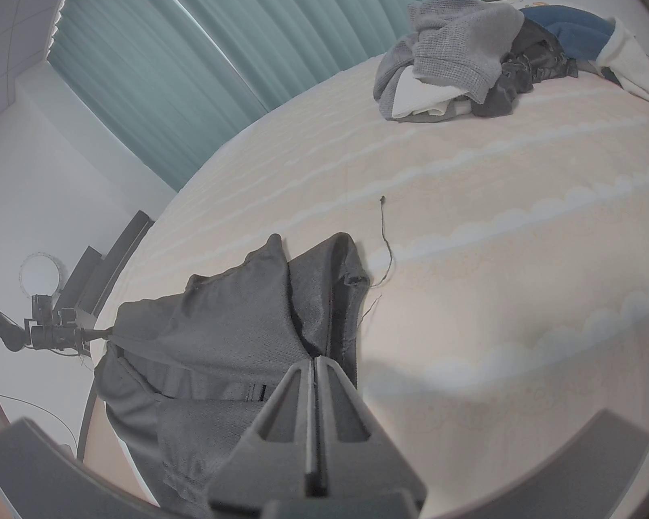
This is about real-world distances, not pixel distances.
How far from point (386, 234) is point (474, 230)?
6.1cm

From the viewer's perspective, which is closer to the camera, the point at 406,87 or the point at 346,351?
the point at 346,351

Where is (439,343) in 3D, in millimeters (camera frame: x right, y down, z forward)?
(60, 44, 98)

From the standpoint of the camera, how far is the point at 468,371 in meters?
0.08

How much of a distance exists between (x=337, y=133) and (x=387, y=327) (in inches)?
12.22

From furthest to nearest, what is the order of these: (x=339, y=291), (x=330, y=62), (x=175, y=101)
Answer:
(x=175, y=101), (x=330, y=62), (x=339, y=291)

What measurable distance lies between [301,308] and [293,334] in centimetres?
1.8

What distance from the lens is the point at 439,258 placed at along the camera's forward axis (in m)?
0.12

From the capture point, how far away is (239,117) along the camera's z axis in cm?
136.3

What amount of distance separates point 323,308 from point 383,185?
129 millimetres

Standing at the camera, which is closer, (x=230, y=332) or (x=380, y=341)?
(x=380, y=341)

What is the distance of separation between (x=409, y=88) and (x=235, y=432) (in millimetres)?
360

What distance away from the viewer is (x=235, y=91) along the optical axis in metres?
1.19

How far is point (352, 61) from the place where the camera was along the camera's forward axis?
974 mm

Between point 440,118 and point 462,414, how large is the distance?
272 millimetres

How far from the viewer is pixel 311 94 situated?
749mm

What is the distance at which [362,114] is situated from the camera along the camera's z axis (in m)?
0.31

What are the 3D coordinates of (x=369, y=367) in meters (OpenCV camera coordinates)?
(0.026, 0.060, 0.109)

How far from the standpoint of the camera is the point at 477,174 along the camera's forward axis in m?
0.14

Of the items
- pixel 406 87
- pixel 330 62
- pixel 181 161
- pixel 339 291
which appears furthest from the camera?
pixel 181 161

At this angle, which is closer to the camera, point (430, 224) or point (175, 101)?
point (430, 224)

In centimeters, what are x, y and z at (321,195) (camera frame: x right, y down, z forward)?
(-0.3, -7.1, 22.6)

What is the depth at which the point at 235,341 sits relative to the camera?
13.9cm
